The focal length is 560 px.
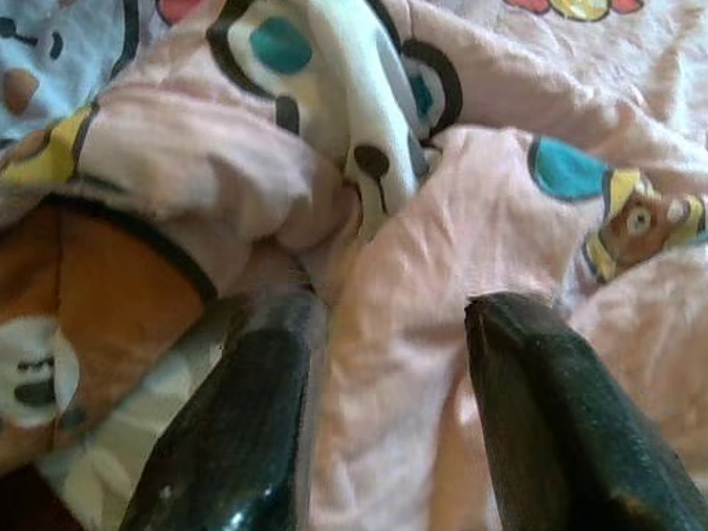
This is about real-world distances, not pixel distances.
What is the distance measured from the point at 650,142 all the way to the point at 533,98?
0.064m

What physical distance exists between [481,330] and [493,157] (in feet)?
0.582

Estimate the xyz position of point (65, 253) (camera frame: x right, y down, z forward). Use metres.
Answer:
(-0.134, -0.005, 0.260)

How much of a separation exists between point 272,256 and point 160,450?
0.231 m

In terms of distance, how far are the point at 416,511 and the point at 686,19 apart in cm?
45.1

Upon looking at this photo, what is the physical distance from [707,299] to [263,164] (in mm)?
197

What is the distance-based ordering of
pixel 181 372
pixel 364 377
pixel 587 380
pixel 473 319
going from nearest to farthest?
pixel 587 380
pixel 473 319
pixel 364 377
pixel 181 372

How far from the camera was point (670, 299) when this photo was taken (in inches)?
9.15

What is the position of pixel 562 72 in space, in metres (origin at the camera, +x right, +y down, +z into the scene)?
(0.110, -0.102, 0.289)

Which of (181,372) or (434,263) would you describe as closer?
(434,263)

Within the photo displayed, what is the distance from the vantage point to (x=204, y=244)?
26.6 cm

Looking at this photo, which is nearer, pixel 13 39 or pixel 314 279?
pixel 314 279

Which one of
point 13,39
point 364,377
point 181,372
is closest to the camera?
point 364,377

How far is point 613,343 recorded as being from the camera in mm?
236

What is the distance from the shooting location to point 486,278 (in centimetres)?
23.5

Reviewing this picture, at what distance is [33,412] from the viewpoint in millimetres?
266

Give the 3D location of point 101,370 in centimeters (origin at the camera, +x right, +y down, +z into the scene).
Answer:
(-12.4, 5.2, 27.2)

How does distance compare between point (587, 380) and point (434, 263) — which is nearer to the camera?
point (587, 380)

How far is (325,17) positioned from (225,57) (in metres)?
0.049

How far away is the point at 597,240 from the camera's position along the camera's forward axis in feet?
0.814

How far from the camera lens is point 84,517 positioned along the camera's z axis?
0.967 feet

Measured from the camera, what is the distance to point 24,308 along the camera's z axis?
0.851 ft

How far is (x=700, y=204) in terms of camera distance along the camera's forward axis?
256 mm
